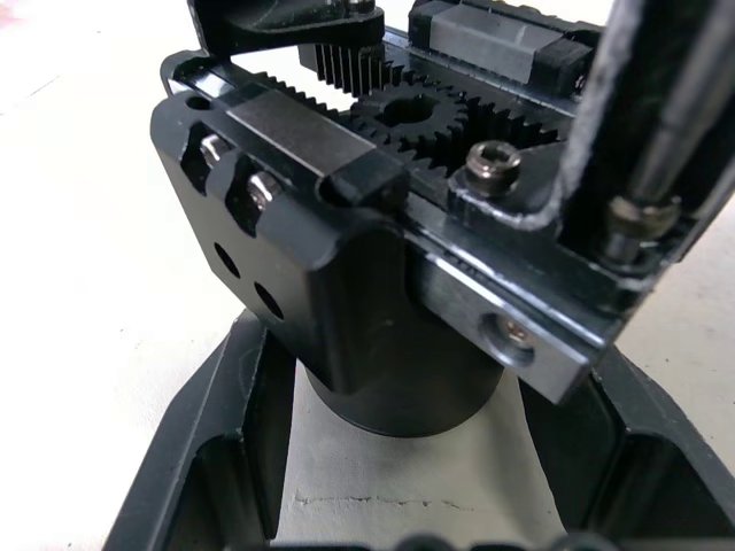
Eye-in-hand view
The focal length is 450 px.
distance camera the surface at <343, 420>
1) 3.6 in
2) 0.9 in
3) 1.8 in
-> 1)
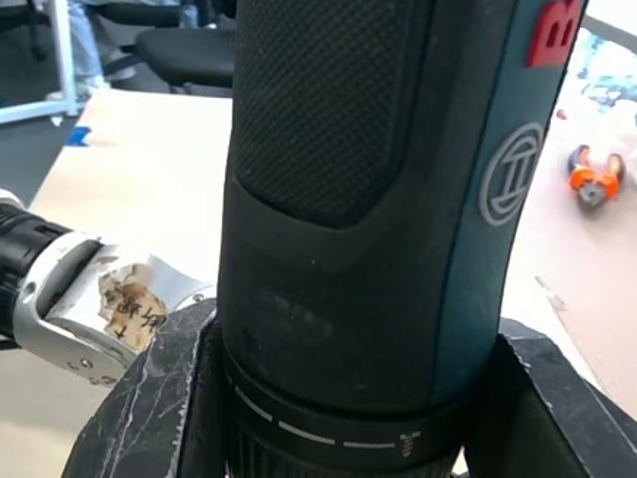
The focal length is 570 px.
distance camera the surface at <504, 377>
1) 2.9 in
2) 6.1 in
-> 1)
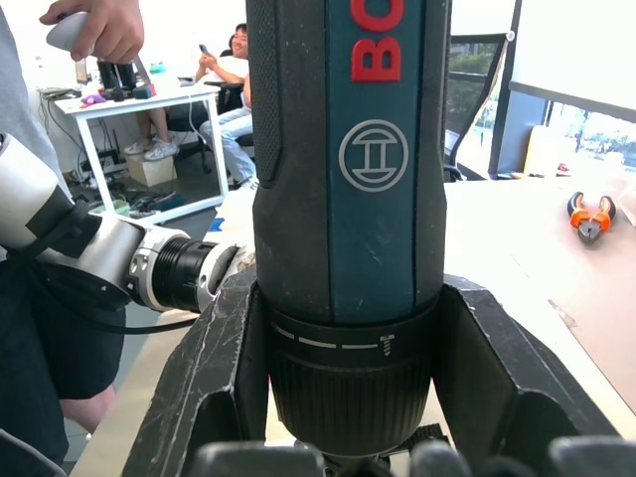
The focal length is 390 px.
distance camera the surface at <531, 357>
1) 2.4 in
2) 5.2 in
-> 1)
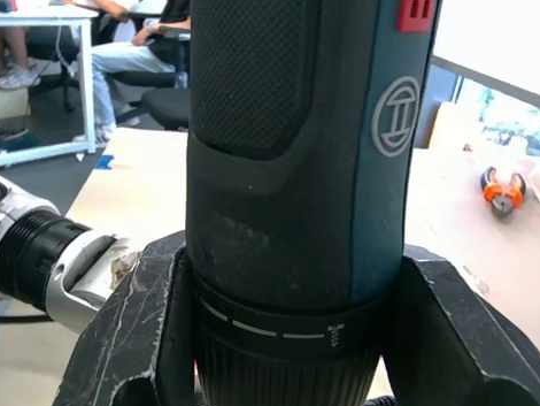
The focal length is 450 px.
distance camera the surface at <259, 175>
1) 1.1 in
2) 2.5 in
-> 2)
